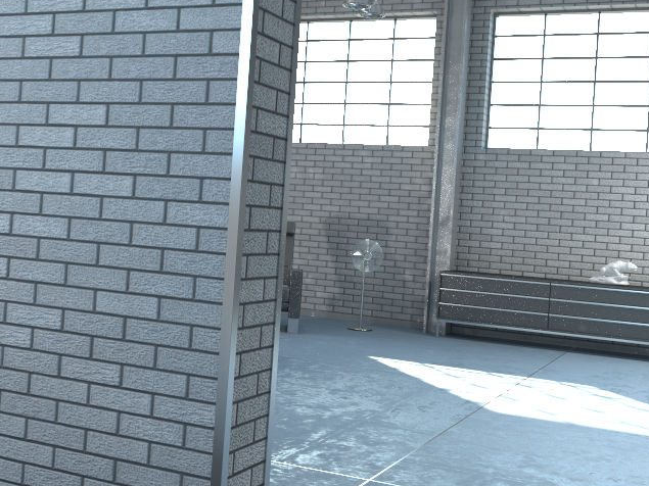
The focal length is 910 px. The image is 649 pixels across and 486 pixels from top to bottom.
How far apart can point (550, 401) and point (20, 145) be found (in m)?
4.36

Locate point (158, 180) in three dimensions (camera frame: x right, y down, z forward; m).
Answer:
(-0.49, -0.19, 2.69)

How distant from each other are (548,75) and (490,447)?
5.83 metres

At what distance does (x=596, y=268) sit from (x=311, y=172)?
11.0ft

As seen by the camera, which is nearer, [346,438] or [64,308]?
[64,308]

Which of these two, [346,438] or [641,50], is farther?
[641,50]

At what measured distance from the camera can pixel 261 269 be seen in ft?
8.96

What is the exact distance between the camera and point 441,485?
4.02 m

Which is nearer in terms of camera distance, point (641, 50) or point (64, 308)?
point (64, 308)

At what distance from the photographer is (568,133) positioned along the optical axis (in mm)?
9538

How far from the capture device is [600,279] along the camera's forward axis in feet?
29.2

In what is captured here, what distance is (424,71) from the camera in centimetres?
1018

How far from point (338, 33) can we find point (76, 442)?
8.44 m

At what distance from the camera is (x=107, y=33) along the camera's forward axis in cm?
277

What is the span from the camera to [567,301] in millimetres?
8822

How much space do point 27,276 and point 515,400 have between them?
13.3ft

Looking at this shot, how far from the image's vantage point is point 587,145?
9.47 meters

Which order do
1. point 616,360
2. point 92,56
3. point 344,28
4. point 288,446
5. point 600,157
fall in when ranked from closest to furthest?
point 92,56 < point 288,446 < point 616,360 < point 600,157 < point 344,28

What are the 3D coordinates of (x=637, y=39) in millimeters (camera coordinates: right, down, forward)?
(3197, -2086, 9260)

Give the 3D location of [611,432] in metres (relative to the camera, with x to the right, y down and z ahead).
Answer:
(1.68, 1.11, 5.36)

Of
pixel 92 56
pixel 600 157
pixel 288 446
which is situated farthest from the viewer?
pixel 600 157

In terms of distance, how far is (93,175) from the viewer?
279cm

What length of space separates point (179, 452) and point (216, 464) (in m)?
0.13
